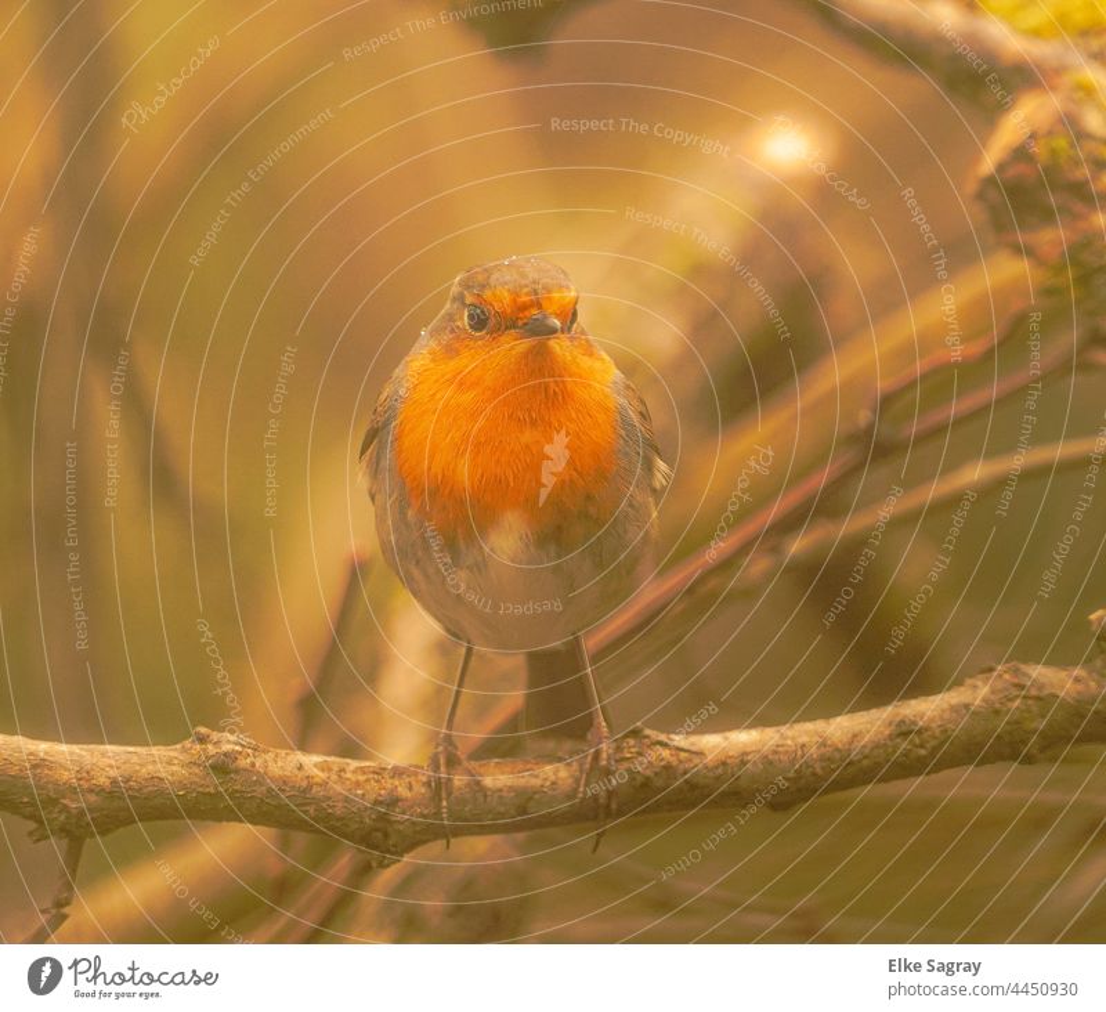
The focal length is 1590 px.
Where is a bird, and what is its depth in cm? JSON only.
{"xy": [517, 497], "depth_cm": 31.5}
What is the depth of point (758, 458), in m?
0.332
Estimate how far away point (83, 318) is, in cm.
33.2
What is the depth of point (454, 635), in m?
0.331
